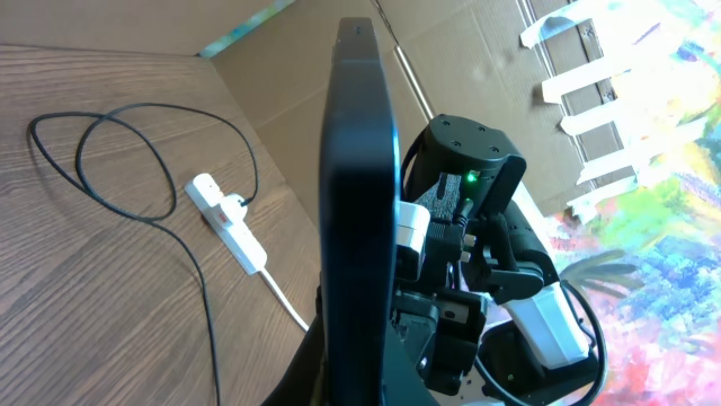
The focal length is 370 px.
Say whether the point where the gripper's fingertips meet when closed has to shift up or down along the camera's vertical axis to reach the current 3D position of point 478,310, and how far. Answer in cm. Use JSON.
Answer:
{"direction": "down", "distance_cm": 2.8}

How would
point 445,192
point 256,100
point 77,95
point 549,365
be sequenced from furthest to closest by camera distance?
point 256,100
point 77,95
point 549,365
point 445,192

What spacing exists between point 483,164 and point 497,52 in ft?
2.549

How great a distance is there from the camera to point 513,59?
34.96 inches

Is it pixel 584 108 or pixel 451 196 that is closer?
pixel 451 196

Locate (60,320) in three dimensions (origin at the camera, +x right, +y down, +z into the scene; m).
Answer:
(-0.312, 0.121, 0.375)

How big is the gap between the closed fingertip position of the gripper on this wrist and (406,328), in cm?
10.7

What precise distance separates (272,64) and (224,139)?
0.809 feet

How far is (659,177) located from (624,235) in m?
0.175

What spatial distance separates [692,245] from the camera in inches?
39.75

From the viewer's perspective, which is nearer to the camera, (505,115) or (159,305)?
(159,305)

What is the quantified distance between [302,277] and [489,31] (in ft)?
2.426

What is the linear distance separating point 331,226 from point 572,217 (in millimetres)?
1129

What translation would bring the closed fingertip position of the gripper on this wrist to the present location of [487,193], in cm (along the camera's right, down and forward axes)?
(9.1, -4.1, 16.8)

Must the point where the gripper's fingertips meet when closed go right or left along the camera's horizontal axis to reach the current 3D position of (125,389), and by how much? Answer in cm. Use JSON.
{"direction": "left", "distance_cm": 26.1}

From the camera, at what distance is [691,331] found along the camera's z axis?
1093 mm

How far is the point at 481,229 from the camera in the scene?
28.0 centimetres

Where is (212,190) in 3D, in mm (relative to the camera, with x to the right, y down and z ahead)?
(-272, -25, 667)

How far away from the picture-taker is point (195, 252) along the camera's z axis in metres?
0.595

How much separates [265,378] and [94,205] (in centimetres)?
36.9

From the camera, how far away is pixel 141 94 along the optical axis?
0.651 meters

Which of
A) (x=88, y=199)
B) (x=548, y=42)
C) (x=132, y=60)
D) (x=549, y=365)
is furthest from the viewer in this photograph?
(x=548, y=42)

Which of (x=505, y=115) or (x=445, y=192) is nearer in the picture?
(x=445, y=192)

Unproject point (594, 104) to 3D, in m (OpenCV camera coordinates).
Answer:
(0.582, -0.248, 0.909)

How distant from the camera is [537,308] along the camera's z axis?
352mm

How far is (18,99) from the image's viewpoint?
0.443 m

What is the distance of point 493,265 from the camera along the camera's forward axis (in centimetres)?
27.6
